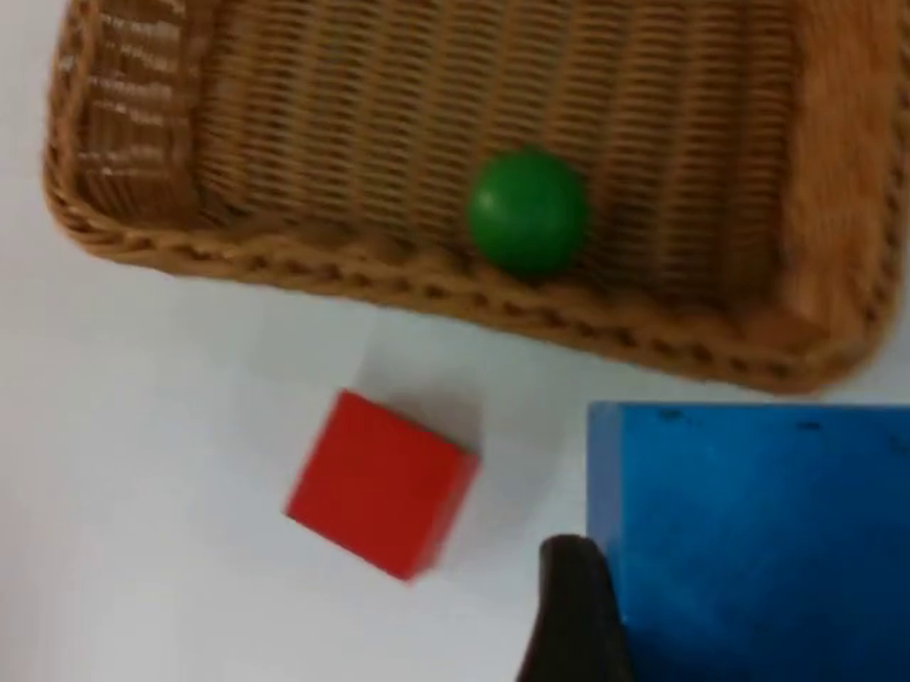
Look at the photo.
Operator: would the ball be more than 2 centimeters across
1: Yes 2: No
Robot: 1
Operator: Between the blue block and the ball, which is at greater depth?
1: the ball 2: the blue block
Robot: 1
